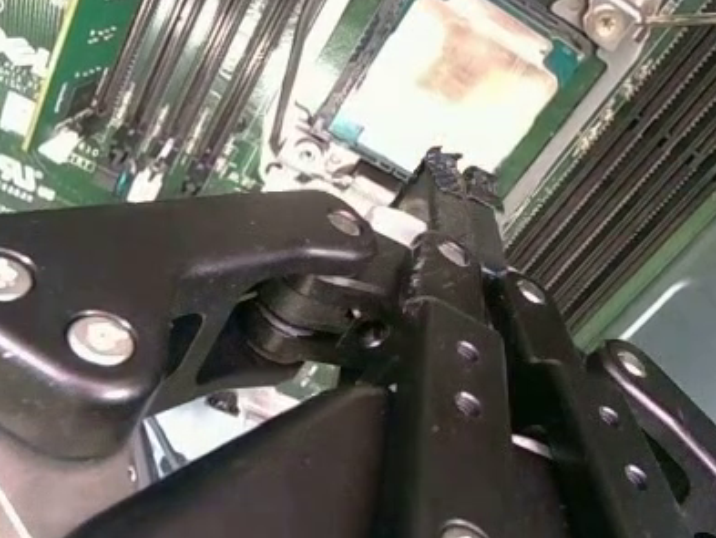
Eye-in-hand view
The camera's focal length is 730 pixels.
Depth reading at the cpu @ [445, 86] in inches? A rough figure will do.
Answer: The cpu @ [445, 86] sits about 7 inches away.
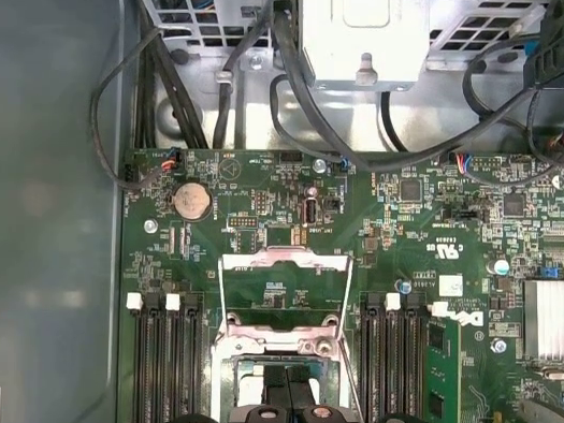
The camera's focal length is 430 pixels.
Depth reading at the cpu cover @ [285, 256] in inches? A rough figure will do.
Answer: The cpu cover @ [285, 256] sits about 9 inches away.
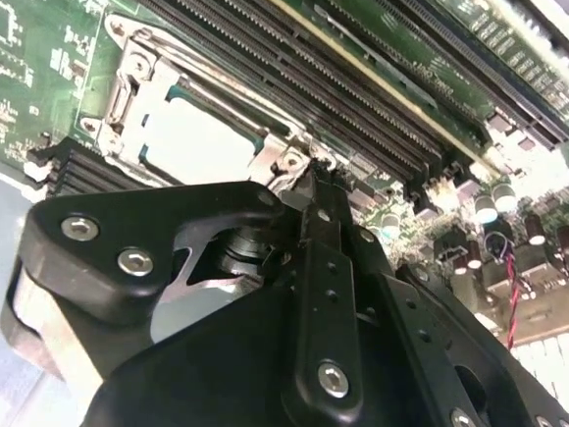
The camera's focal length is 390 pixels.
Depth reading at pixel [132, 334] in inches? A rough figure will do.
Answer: Pixel [132, 334] sits about 3 inches away.
